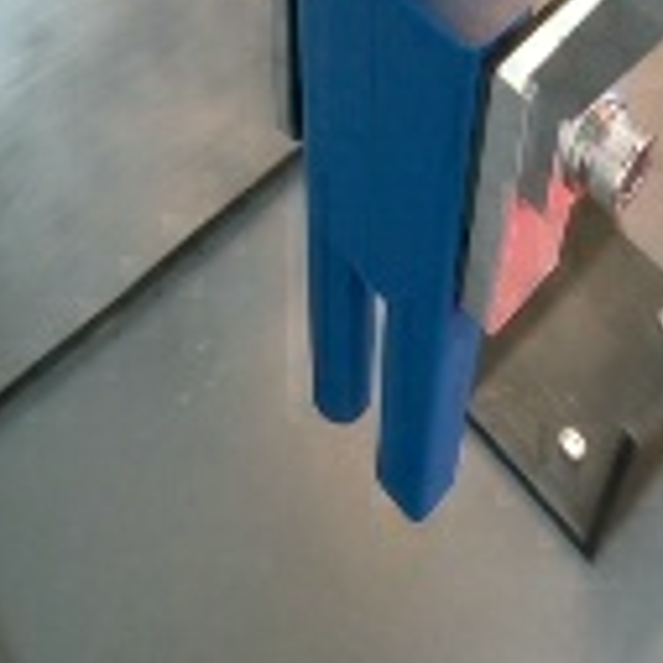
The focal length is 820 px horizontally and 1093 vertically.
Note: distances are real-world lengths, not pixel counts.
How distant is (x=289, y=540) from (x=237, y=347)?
0.275ft

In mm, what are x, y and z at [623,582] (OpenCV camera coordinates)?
(125, 80, 343)

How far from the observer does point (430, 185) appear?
12.5cm

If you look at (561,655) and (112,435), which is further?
(112,435)

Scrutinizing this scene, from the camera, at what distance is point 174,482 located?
37.3 centimetres

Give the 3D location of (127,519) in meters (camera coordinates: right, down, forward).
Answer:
(-0.090, 0.063, 0.365)

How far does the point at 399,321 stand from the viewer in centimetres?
15.1

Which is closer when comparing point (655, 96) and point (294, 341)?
point (294, 341)

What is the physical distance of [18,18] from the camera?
1.282 feet

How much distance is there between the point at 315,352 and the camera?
0.186m

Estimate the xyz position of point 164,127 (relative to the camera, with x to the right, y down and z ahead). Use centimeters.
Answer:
(-8.5, -7.8, 42.1)

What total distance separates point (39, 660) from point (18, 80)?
20.0 cm

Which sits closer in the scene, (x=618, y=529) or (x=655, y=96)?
(x=618, y=529)

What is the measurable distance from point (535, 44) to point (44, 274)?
1.091 ft

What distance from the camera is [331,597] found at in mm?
345

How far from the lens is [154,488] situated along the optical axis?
37.2cm

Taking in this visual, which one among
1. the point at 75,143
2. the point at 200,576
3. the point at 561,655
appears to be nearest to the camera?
the point at 561,655

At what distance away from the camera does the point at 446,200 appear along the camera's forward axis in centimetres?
12.4

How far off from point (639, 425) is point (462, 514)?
0.304ft

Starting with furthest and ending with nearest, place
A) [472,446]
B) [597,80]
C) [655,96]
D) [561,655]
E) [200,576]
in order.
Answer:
[655,96] > [472,446] > [200,576] > [561,655] > [597,80]

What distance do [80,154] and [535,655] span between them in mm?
273

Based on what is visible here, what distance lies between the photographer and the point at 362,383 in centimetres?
19.1

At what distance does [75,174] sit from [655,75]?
0.335 meters
